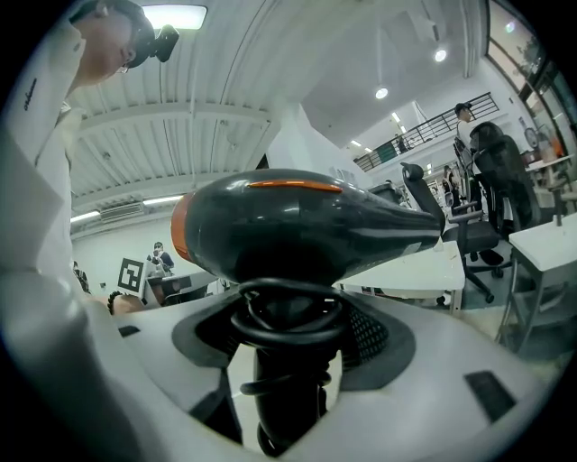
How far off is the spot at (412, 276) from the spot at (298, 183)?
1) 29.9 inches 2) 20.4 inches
1
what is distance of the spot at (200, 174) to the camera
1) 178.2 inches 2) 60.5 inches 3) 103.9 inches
3
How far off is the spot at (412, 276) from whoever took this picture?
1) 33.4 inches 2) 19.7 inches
2
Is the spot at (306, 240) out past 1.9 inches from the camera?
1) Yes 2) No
1
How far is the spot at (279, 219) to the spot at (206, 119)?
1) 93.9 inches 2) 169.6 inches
1
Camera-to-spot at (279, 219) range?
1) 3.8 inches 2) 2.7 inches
2
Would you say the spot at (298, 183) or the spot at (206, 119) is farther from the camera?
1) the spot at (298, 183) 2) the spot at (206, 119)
2
